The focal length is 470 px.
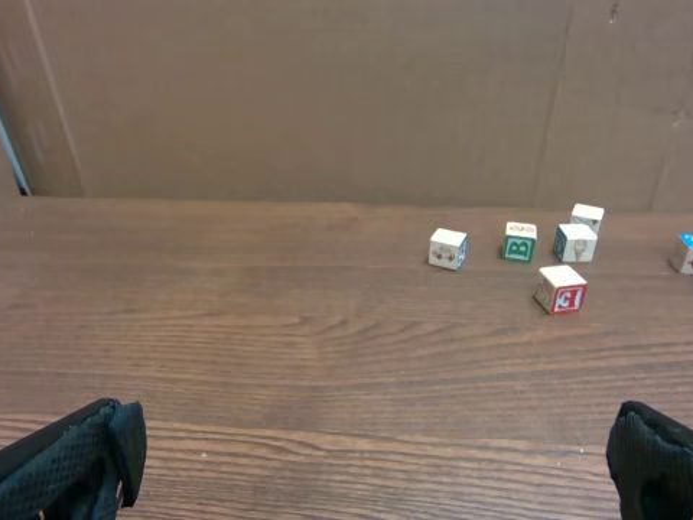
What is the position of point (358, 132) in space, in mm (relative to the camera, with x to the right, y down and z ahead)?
(16, -165, 607)

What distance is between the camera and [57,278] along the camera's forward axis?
0.479 m

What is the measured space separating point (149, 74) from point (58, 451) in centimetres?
64.6

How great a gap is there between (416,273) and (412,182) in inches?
7.86

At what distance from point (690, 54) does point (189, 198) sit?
650 millimetres

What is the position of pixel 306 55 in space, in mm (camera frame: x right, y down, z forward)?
(-48, -249, 572)

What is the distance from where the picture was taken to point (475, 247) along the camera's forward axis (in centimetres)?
51.0

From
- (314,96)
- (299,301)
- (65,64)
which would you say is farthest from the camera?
(65,64)

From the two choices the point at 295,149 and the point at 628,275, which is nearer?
the point at 628,275

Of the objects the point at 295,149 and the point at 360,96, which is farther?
the point at 295,149

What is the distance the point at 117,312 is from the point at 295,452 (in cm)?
23.0

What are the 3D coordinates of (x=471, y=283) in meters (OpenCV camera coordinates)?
(0.121, 0.023, 0.449)

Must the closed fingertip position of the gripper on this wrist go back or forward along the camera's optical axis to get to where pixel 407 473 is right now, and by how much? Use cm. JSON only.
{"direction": "forward", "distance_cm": 17.8}

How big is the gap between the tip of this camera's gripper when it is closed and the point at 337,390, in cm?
24.5

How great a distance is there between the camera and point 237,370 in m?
0.354

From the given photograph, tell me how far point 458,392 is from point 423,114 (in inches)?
14.68

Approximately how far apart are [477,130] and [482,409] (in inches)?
14.96

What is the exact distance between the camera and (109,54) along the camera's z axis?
61.6 cm

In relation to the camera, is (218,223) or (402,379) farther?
(218,223)

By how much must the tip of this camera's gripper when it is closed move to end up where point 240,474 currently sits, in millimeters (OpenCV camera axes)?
(-64, 92, 181)

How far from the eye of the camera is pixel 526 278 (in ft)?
1.489

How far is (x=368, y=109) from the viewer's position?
0.590 metres

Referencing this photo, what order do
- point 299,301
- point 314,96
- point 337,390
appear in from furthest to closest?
point 314,96, point 299,301, point 337,390

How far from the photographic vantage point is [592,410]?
1.009 feet

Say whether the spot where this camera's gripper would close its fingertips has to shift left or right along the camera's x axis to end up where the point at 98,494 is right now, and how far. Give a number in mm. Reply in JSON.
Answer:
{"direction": "left", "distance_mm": 47}

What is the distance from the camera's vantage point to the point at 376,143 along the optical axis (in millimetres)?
611

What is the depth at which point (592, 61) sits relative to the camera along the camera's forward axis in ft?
1.698
